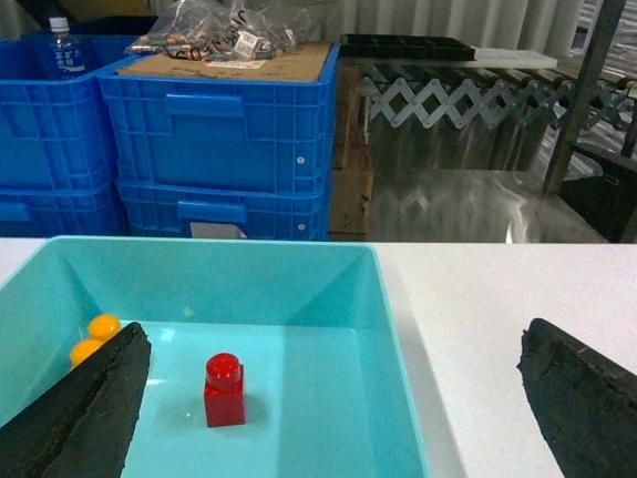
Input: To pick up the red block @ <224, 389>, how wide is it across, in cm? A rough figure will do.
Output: Something like 3 cm.
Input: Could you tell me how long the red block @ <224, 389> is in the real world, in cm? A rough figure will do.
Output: Probably 6 cm.
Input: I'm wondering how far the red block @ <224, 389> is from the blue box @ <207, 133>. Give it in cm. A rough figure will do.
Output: 38 cm or so.
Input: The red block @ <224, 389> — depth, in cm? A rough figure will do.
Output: It's 35 cm away.
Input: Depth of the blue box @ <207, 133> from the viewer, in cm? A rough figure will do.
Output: That's 62 cm.
